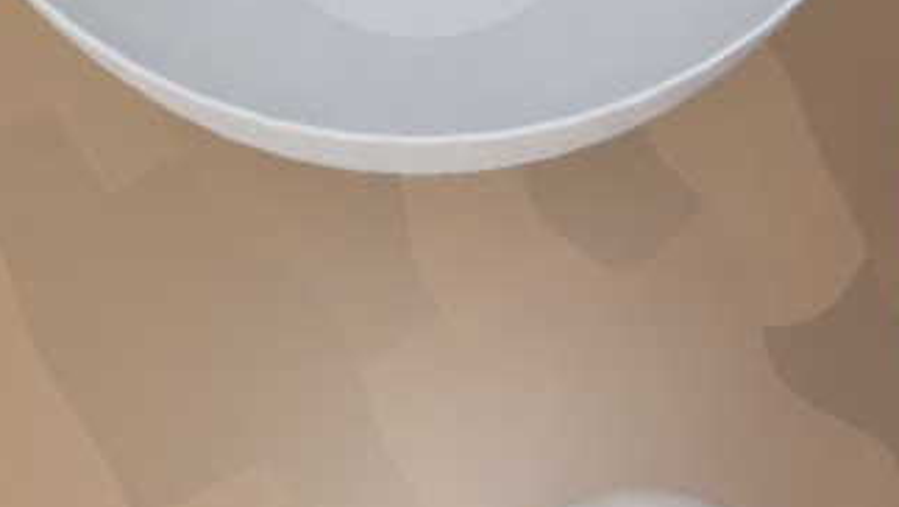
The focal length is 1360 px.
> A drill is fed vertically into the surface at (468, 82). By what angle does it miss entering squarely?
42 degrees
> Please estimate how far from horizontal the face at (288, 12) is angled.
38 degrees
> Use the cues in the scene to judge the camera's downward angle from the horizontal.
79 degrees
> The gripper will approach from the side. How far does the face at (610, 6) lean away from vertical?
49 degrees
